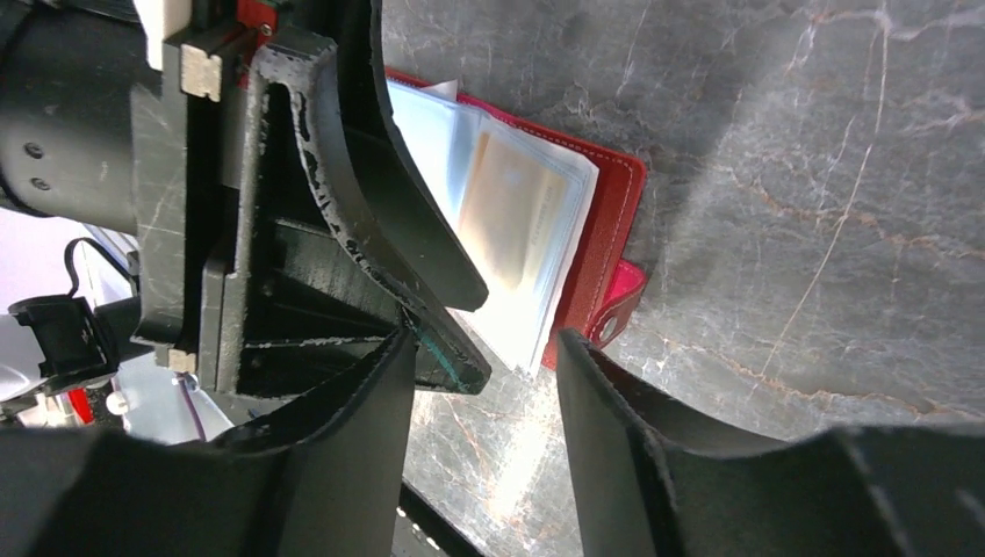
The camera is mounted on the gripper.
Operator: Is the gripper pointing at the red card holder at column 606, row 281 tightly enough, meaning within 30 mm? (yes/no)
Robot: no
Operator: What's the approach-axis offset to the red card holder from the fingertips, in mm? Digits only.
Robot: 42
